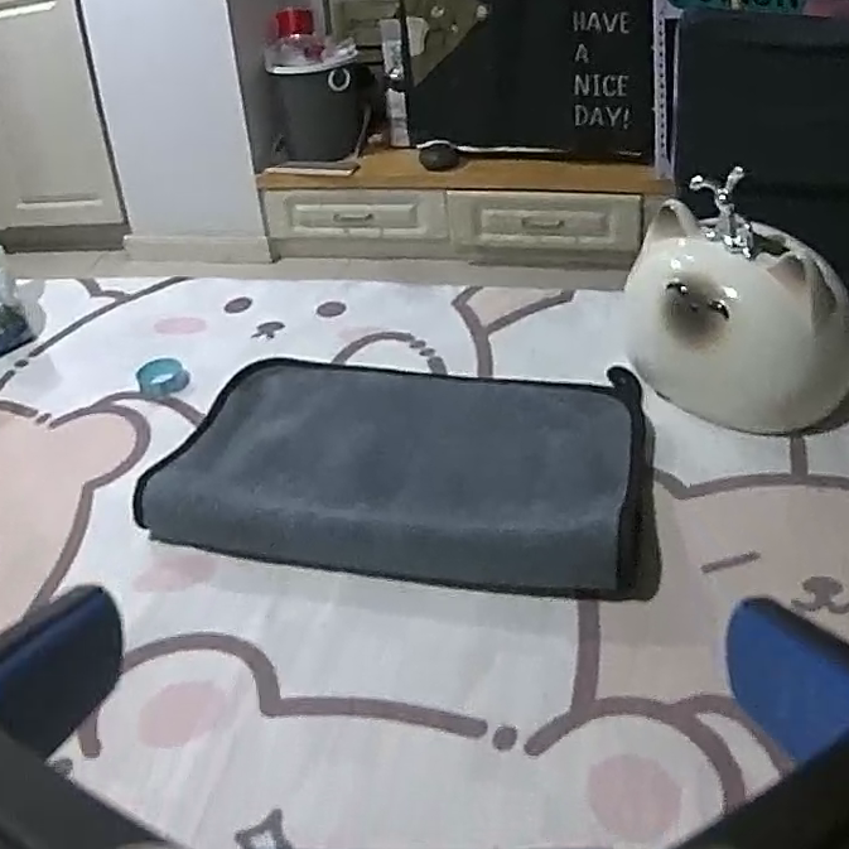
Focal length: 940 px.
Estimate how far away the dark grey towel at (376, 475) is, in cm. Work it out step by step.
True size ≈ 30.9 cm
Endpoints: (149, 470), (646, 483)
Size in the image = √((646 − 149)² + (483 − 470)²) = 497 px
Distance = focal length × true size / size in the image = 940 × 30.9 / 497 = 58.4 cm
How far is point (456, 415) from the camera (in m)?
0.637
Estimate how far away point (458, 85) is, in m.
2.282
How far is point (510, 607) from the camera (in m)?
0.502
